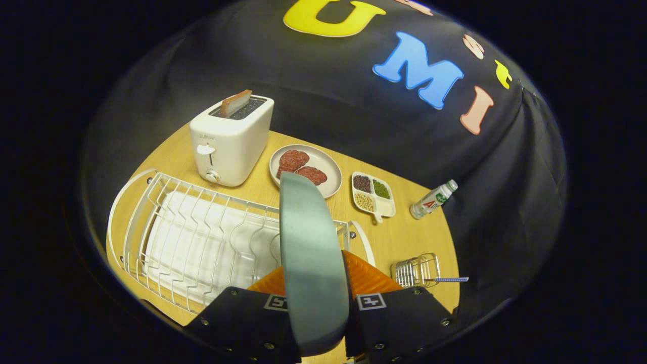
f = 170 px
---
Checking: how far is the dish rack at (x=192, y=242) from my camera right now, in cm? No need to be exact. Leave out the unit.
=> 21
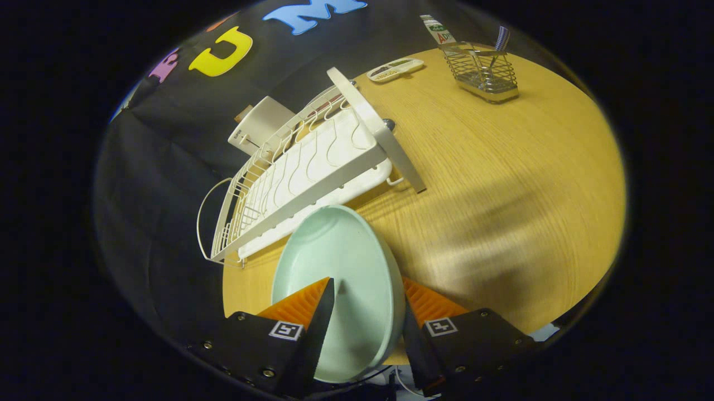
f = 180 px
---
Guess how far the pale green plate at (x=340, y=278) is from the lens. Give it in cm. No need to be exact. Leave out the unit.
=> 15
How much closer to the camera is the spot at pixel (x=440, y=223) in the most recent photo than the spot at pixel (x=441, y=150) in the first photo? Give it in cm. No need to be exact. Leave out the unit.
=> 53
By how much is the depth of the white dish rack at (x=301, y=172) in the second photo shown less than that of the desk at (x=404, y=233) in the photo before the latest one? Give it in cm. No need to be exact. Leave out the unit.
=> 13
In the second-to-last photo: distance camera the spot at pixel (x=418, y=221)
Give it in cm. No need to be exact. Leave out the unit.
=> 51
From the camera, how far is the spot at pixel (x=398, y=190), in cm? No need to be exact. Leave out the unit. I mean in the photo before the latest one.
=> 59
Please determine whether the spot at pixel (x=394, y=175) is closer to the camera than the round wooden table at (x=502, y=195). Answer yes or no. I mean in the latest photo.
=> No
